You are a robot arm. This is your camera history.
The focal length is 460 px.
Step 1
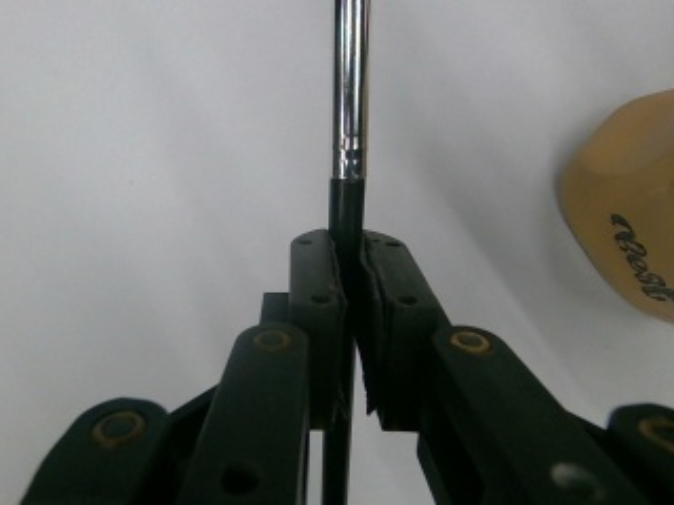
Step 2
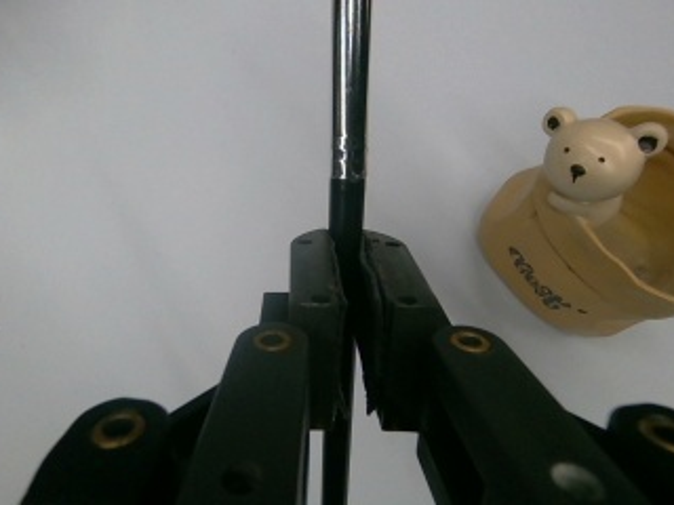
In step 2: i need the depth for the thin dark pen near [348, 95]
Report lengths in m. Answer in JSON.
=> {"result_m": 0.087}
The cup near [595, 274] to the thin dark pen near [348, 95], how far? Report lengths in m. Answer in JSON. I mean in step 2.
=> {"result_m": 0.127}
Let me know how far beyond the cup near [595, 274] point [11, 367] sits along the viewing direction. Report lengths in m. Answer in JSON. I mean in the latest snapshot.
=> {"result_m": 0.048}
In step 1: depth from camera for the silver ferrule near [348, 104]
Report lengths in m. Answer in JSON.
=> {"result_m": 0.084}
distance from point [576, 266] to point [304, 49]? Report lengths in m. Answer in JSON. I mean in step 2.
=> {"result_m": 0.195}
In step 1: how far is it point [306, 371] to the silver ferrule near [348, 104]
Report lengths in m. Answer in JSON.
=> {"result_m": 0.048}
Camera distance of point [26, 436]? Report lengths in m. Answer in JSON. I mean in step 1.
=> {"result_m": 0.173}
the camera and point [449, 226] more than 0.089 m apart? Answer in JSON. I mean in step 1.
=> {"result": true}
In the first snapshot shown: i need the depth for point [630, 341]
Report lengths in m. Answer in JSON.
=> {"result_m": 0.185}
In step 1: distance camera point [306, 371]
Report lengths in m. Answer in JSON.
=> {"result_m": 0.065}
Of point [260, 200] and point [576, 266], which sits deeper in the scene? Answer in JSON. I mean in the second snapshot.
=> {"result": "point [260, 200]"}
